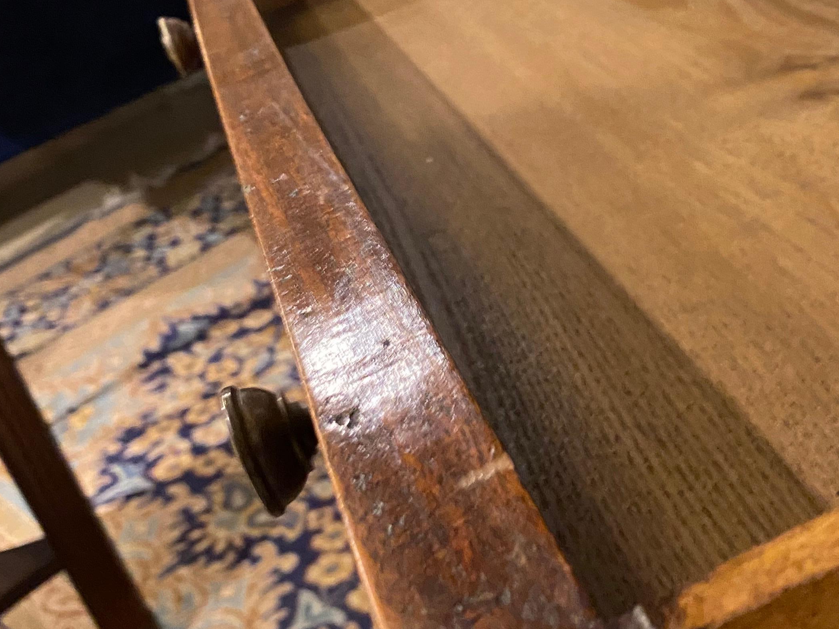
Report the depth value at the brass drawer knob at x=270, y=444. Measure in meters. Just the number. Answer: 0.520
Depth of point x=10, y=43 from the viewer, in meters? Just the number. Answer: 1.632
Of point x=19, y=169 and point x=659, y=304, which is a longer way from the camera? Answer: point x=19, y=169
Estimate how far from the lens point x=654, y=232 is. Measure in meters. Just the number. Answer: 0.586
